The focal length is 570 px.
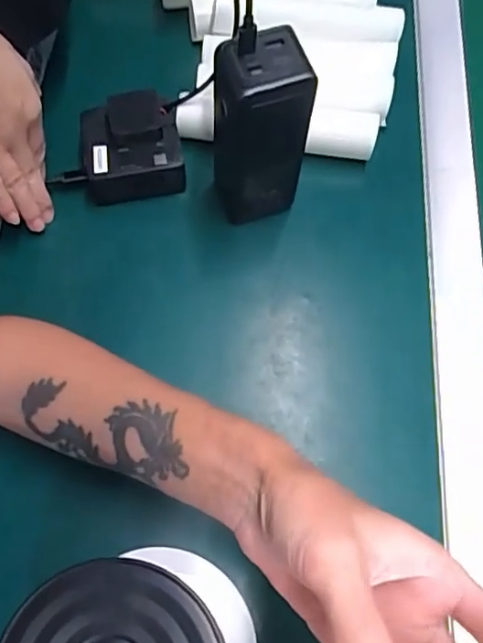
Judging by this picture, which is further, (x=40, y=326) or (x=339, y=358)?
(x=339, y=358)

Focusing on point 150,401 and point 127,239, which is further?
point 127,239

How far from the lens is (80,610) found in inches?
7.76

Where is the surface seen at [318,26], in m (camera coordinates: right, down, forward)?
(0.063, -0.245, 0.517)

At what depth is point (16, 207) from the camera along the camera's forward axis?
0.428 m

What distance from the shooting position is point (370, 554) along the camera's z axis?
229 mm

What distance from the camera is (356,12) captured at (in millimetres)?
525

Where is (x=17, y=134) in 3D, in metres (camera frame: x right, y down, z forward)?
(-0.155, -0.128, 0.397)

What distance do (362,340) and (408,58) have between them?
0.844 ft

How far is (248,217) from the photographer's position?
0.477 m

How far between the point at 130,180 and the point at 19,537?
28.1 cm

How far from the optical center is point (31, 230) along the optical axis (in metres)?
0.454

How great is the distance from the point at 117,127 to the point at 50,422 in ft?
0.793

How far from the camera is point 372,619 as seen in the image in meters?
0.194

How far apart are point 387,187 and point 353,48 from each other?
0.405 feet

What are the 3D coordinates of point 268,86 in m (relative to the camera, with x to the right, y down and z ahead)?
(0.015, -0.139, 0.362)

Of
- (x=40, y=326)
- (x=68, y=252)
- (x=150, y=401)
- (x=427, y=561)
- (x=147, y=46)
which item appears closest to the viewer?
(x=427, y=561)

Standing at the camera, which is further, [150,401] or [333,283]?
[333,283]

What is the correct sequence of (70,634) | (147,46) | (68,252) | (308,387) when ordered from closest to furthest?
(70,634), (308,387), (68,252), (147,46)

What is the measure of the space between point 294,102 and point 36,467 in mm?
291

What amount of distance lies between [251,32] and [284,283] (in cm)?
17.7

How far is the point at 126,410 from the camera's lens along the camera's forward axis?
30.5cm

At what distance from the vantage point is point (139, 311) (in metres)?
0.468
